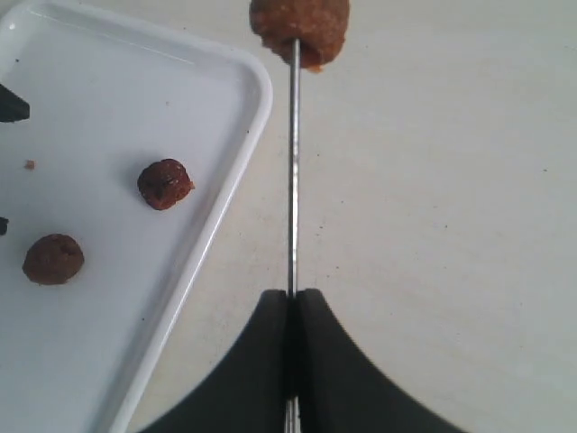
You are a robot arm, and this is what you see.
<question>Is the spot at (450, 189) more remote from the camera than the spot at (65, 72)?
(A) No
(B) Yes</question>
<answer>A</answer>
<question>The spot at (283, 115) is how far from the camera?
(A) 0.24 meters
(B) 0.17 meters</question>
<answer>A</answer>
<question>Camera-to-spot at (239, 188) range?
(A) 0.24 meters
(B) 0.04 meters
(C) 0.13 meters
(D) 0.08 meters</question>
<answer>A</answer>
